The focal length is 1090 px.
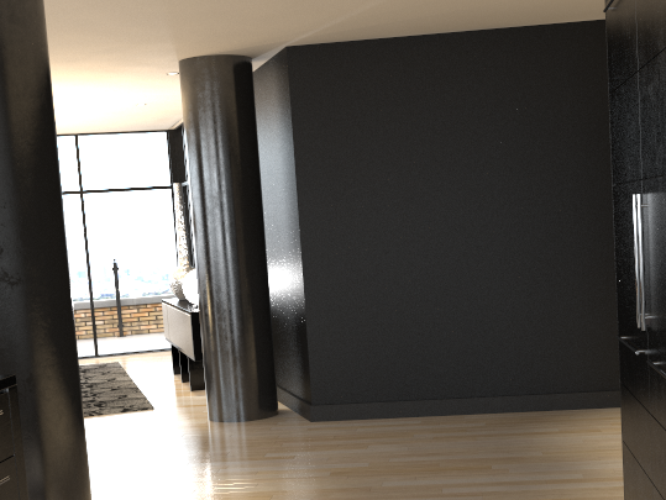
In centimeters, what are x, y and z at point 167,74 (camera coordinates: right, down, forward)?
(-134, -141, 902)

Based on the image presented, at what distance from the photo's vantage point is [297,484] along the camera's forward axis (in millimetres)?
6084

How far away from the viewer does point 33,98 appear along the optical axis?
15.1 feet

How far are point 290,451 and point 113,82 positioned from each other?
381cm

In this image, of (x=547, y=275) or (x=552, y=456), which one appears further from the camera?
(x=547, y=275)

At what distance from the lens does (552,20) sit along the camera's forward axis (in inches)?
301

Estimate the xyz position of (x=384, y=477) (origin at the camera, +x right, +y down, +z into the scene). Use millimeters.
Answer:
(295, 1293, 6116)

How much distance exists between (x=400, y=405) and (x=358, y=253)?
45.4 inches

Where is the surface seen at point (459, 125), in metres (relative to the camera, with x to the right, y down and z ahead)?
(0.90, -0.88, 7.84)

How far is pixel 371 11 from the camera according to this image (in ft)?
22.7

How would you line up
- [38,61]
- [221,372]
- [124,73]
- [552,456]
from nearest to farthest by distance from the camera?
[38,61]
[552,456]
[221,372]
[124,73]

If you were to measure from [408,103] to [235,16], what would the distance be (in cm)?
162

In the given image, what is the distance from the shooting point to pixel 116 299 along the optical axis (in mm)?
13576

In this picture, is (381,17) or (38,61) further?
(381,17)

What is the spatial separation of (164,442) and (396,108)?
289 centimetres

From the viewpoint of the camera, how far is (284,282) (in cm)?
860

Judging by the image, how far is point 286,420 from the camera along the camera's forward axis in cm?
817

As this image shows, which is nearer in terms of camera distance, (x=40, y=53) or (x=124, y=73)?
(x=40, y=53)

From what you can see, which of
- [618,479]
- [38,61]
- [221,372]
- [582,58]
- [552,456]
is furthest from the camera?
[221,372]

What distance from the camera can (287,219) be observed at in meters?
8.36

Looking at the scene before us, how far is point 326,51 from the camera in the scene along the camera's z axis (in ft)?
26.0

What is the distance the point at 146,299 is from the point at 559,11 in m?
7.72

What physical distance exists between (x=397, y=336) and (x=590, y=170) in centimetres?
180
